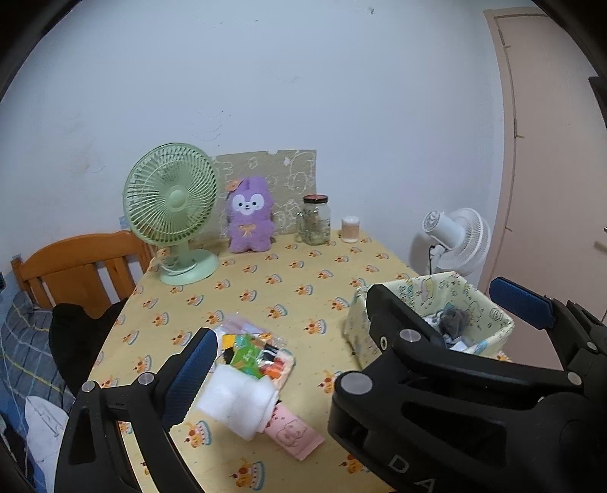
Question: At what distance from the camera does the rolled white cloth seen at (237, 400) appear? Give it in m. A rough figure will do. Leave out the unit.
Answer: 0.23

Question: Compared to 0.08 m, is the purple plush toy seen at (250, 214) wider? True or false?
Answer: True

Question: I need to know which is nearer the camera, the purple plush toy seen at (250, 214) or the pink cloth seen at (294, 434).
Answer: pink cloth

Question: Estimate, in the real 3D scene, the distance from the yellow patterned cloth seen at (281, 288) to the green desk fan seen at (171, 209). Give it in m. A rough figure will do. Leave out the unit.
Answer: 0.28

